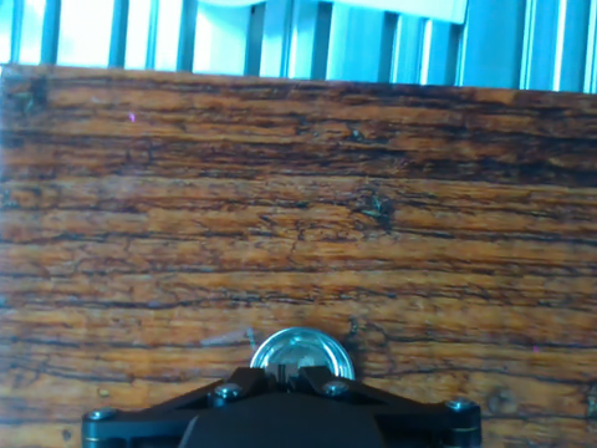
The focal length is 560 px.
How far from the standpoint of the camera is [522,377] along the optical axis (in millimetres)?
345

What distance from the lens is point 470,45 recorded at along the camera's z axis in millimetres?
342

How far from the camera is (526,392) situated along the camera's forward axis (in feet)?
1.132

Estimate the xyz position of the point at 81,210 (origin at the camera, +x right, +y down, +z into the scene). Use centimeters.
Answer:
(-13.0, -0.8, 33.6)

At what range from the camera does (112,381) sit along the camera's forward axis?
338 mm

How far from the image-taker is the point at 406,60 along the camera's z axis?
341 mm

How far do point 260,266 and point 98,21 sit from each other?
0.576ft

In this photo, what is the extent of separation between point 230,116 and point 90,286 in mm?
133

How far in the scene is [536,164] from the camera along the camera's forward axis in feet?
1.125

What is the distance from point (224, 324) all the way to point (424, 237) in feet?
0.434

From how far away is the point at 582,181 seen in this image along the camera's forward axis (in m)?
0.344

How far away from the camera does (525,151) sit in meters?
0.343

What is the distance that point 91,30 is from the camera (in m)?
0.335

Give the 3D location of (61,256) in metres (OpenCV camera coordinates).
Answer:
(-0.142, 0.020, 0.336)

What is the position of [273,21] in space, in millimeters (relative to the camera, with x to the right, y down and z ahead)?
(-15, -122, 339)

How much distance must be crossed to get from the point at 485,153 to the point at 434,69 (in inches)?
2.36

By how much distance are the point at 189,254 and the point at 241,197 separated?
0.047 meters

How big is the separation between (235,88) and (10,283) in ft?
0.582
